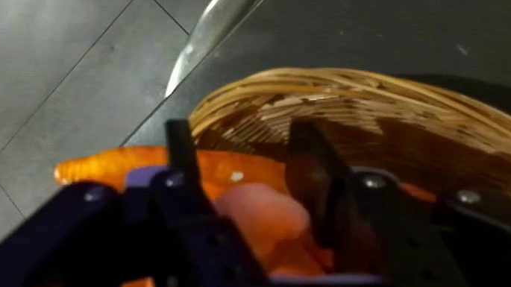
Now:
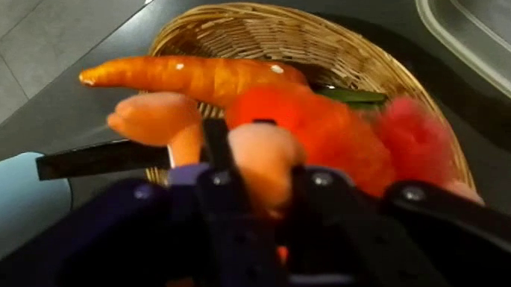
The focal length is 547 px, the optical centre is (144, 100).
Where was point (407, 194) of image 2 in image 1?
on the gripper
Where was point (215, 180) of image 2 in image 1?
on the gripper
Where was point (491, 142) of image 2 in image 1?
out of view
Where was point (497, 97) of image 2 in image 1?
out of view
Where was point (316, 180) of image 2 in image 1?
on the gripper
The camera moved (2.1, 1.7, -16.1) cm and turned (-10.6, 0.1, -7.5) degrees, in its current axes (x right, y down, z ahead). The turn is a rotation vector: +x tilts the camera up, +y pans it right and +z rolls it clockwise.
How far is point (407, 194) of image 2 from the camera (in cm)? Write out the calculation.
Match in image 1: it moves with the camera, so can't triangulate
Depth by eye ~ 12.0 cm
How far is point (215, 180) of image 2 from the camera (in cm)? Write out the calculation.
Match in image 1: it moves with the camera, so can't triangulate
Depth by eye ~ 12.7 cm
